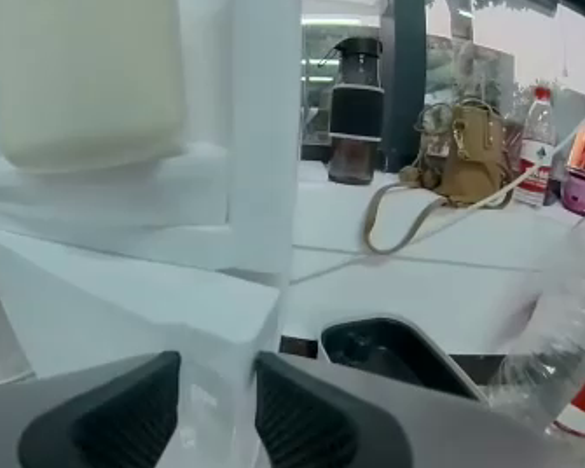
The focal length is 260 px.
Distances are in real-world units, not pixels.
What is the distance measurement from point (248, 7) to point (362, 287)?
17.20 inches

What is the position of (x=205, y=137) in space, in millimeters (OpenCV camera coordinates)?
(-39, -45, 112)

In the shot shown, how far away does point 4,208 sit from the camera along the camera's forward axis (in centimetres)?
11.6

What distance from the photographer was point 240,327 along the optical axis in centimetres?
10.6

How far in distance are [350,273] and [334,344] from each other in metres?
0.118

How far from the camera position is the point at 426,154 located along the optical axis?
1.811 feet

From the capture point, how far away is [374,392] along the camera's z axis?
0.076 metres

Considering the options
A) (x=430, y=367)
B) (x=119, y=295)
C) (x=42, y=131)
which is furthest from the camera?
(x=430, y=367)

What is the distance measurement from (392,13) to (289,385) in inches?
29.97

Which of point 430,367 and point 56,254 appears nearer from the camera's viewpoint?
point 56,254

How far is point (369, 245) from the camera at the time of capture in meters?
0.424

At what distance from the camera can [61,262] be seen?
11.1 cm

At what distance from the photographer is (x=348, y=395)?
0.074m

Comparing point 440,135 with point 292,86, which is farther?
point 440,135

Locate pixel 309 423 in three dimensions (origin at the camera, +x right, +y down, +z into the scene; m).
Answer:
(0.008, 0.059, 0.076)

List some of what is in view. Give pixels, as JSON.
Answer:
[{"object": "cream cup", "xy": [86, 32]}]

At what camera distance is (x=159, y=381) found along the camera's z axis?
0.084m

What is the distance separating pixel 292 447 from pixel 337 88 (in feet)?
1.650
